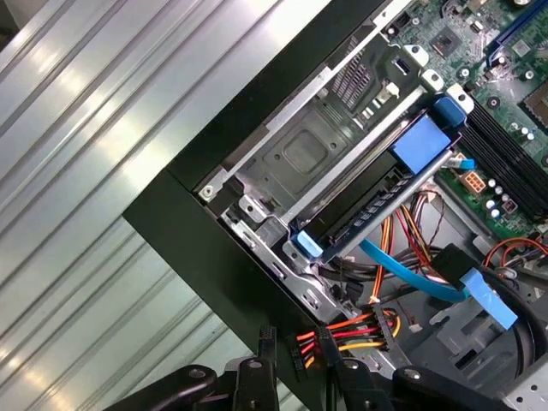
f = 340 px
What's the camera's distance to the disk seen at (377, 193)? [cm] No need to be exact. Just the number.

19

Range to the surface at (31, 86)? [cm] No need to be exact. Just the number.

36

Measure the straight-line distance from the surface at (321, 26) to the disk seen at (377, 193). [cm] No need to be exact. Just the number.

9

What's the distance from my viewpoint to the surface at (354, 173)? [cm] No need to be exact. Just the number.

20

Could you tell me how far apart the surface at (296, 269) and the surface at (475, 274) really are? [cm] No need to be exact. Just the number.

9

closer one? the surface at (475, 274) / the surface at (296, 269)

surface at (475, 274)

